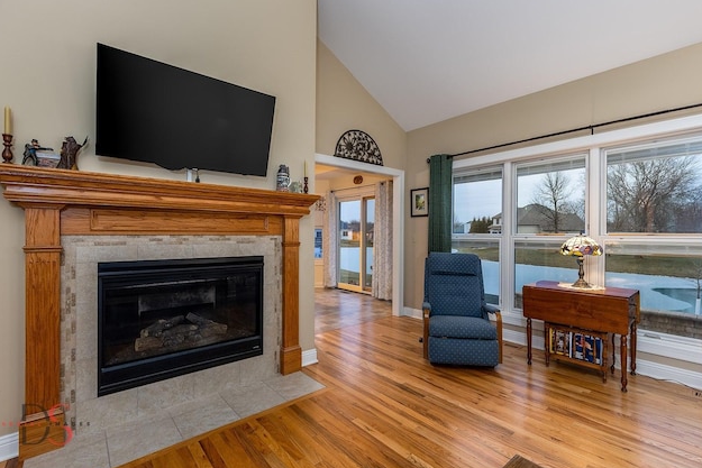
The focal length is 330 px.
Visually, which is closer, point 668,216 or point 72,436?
point 72,436

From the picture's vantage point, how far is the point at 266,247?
9.07ft

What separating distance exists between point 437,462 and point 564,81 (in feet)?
11.4

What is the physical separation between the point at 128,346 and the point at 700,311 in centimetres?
432

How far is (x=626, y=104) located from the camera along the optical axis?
9.54 feet

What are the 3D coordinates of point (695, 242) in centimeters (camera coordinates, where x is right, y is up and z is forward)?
(278, -7, 267)

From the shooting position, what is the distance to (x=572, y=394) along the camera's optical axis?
2496mm

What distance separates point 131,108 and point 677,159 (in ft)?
13.6

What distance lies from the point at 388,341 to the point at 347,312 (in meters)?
1.45

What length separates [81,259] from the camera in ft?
6.56

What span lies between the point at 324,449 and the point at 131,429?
1210 millimetres

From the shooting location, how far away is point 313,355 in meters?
3.08

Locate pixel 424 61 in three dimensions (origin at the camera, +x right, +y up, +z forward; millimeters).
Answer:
(788, 1863, 3597)

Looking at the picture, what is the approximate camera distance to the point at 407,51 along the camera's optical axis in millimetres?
3549

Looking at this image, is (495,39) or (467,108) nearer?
(495,39)

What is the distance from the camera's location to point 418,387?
8.51 feet

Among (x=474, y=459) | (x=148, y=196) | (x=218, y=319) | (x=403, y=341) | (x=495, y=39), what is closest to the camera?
(x=474, y=459)

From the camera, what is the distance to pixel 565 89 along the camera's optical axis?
10.7ft

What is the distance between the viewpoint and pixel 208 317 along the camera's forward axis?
2509 millimetres

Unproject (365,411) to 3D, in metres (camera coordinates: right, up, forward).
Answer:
(0.10, -1.20, 2.25)

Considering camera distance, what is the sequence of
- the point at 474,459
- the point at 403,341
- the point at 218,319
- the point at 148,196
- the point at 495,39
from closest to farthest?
the point at 474,459
the point at 148,196
the point at 218,319
the point at 495,39
the point at 403,341

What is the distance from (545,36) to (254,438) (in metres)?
3.83
